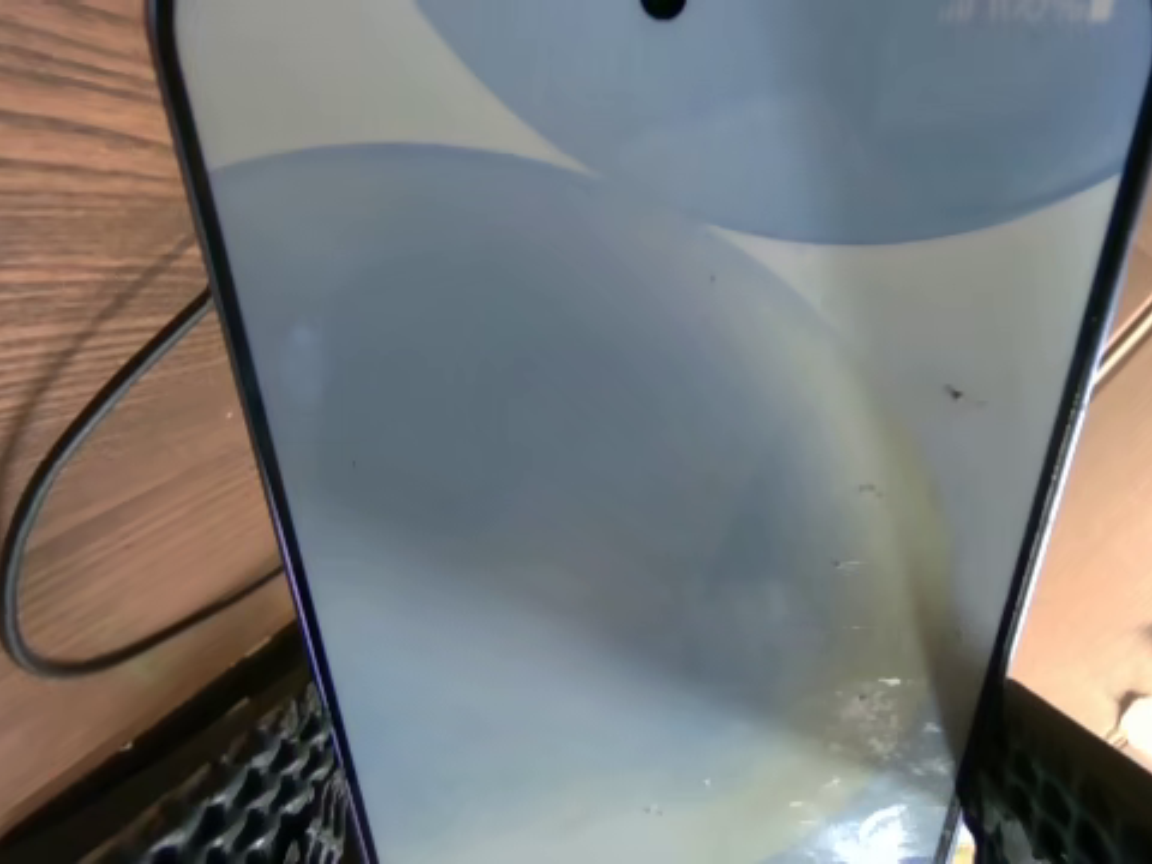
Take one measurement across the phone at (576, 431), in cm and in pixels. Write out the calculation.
Physical size ~ 7.7 cm
Edge pixels: (250, 431), (1074, 431)
Apparent size = 1074 - 250 = 824 px
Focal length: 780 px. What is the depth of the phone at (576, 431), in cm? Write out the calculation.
Distance = focal length * physical size / apparent size = 780 * 7.7 / 824 = 7.3 cm
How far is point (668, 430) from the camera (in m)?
0.07
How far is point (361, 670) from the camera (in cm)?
8.8
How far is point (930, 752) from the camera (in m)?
0.09
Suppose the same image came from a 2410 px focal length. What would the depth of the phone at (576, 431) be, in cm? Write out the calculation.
Distance = focal length * physical size / apparent size = 2410 * 7.7 / 824 = 22.5 cm
